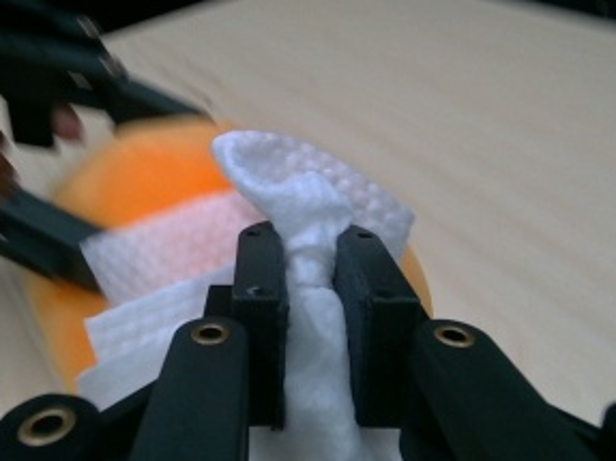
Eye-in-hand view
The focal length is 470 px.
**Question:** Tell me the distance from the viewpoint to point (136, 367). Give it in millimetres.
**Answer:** About 90 millimetres from the camera.

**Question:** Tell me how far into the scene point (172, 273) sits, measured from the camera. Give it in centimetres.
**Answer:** Maybe 10.8 centimetres.

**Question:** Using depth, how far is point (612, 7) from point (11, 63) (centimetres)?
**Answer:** 189.4 centimetres or so.

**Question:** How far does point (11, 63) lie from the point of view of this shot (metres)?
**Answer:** I'd say 0.149 metres.

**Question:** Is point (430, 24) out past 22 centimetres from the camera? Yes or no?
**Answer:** Yes.

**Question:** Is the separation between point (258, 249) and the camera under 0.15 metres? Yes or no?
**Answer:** Yes.

